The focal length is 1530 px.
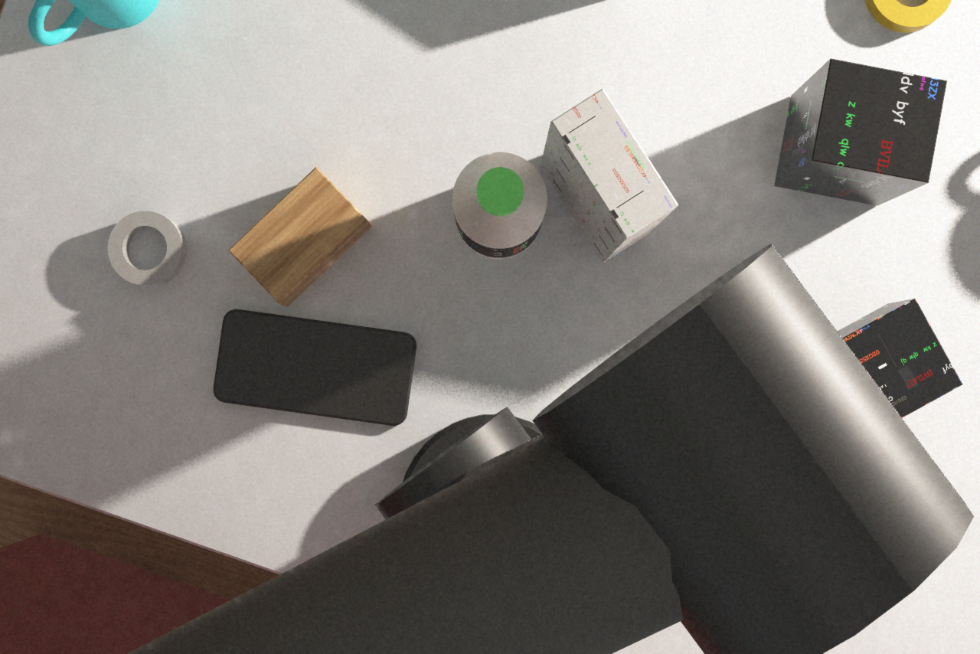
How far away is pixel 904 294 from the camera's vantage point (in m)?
1.116

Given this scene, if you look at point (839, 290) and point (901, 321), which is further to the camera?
point (839, 290)

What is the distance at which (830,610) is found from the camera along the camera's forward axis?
474mm

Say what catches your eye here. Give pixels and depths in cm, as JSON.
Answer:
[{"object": "box", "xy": [604, 176], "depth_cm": 92.2}]

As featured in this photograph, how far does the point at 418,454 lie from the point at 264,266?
17.0cm

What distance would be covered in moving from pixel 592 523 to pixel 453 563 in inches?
2.00

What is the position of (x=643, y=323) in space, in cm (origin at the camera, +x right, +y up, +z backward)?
(11.2, 0.3, -111.5)

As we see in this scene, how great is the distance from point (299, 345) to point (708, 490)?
66.1 centimetres

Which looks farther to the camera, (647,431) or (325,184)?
(325,184)

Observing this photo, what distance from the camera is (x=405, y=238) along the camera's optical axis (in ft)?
3.665

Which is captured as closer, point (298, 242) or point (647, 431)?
point (647, 431)

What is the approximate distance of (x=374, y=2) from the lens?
1123 mm

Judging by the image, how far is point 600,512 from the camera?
50.0cm

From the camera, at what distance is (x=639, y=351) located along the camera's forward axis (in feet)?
1.564

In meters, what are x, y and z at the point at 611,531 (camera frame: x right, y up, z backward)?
(0.040, -0.067, -0.498)

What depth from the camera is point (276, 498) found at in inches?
43.72

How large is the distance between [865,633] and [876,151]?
357mm

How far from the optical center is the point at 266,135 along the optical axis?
1120 millimetres
